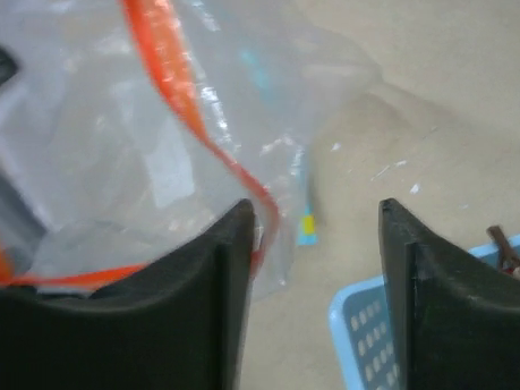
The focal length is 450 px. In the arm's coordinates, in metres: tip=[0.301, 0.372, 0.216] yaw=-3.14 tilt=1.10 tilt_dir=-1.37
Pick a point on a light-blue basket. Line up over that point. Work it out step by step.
Light-blue basket: at (360, 327)
Spot straight below the gripper: (416, 222)
Offset right in the image ≈ -0.026 m
Offset up in the image ≈ -0.065 m
Image right, in the arm's axes = (cos(yaw), sin(yaw)) = (cos(-3.14), sin(-3.14)) = (-1.000, -0.002)
Image up, in the arm's axes = (-sin(yaw), cos(yaw)) = (0.002, -1.000)
Move = offset right × image right + offset up × image up = -0.026 × (-1.000, -0.002) + (-0.065) × (0.002, -1.000) = (0.026, 0.065) m
Goal = tip + move = (0.301, 0.372) + (0.026, 0.065) = (0.327, 0.437) m
Length of the move = √(0.026² + 0.065²) = 0.070 m
Lined up already (within 0.02 m)? 0.070 ≥ 0.02, so no
